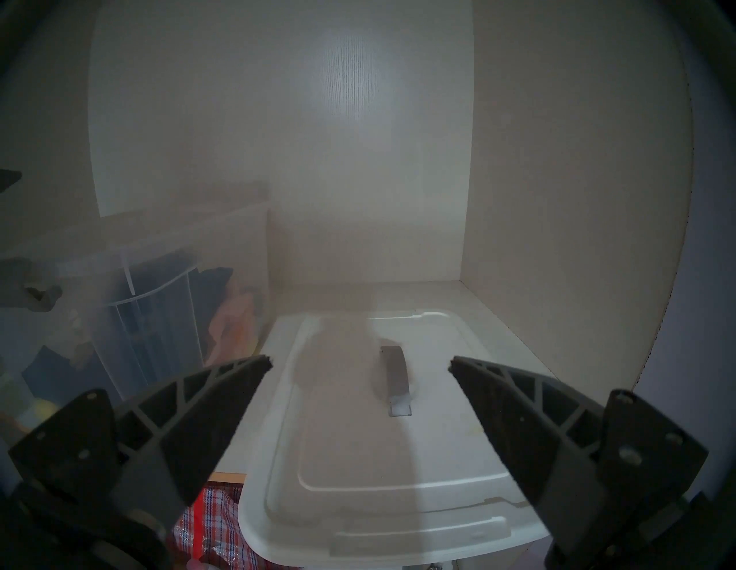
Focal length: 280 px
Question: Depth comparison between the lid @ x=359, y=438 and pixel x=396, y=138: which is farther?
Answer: Pixel x=396, y=138

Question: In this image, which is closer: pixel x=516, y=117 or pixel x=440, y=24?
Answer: Pixel x=516, y=117

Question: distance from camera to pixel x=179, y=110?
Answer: 562 mm

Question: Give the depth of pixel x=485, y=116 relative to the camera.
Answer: 542 mm

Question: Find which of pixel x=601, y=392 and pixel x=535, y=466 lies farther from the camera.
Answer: Pixel x=601, y=392

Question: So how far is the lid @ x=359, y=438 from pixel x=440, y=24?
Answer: 783 mm

